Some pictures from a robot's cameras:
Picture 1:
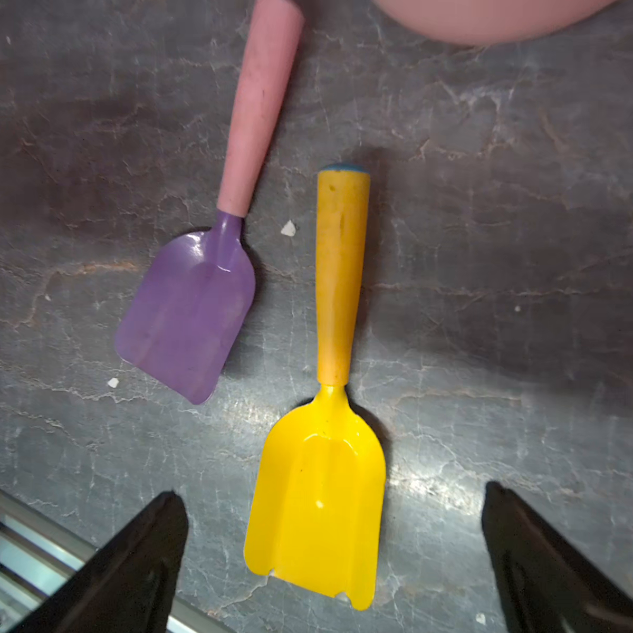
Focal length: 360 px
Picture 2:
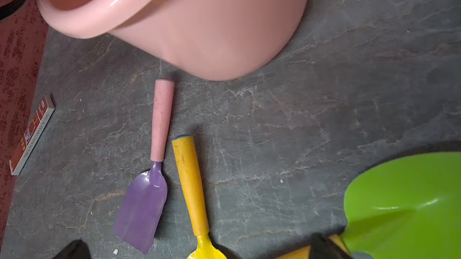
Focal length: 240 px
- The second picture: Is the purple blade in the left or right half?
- left
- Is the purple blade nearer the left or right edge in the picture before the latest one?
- left
